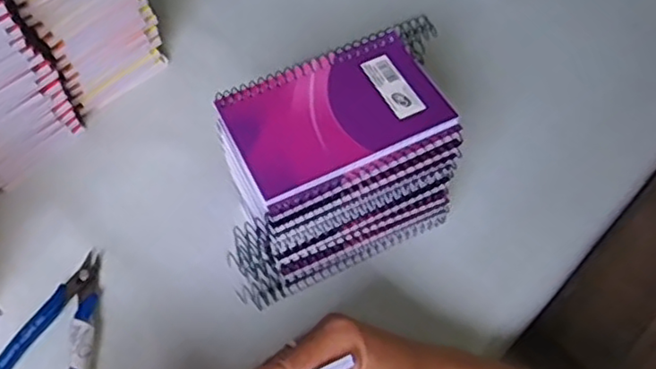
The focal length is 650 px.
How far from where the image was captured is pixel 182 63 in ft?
1.84

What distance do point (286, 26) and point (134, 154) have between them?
0.19 m

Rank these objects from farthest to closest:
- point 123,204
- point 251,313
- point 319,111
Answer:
point 123,204
point 251,313
point 319,111

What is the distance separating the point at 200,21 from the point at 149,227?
8.32 inches

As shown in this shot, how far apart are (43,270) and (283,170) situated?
0.710 ft

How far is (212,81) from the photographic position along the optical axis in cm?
54.7

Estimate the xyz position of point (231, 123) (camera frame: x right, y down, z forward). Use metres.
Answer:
(-0.060, -0.038, 0.393)

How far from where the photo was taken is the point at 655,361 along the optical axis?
1102 mm

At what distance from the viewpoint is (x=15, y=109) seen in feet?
1.53

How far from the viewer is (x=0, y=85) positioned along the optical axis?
17.23 inches

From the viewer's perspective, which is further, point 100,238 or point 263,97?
point 100,238

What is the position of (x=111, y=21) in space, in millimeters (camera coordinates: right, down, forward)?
(-172, -129, 500)

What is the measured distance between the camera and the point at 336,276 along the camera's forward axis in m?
0.46

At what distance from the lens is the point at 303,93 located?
0.41 metres

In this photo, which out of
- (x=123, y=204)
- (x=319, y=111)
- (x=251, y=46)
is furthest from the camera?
(x=251, y=46)

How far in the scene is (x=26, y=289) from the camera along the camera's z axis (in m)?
0.46

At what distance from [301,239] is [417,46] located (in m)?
0.17

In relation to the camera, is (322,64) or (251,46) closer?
(322,64)

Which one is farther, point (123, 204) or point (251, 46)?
point (251, 46)

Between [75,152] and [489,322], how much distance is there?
345 millimetres

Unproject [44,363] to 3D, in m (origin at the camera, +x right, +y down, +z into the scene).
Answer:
(-0.191, 0.120, 0.424)

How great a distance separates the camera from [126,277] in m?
0.47

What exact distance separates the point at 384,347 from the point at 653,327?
911mm
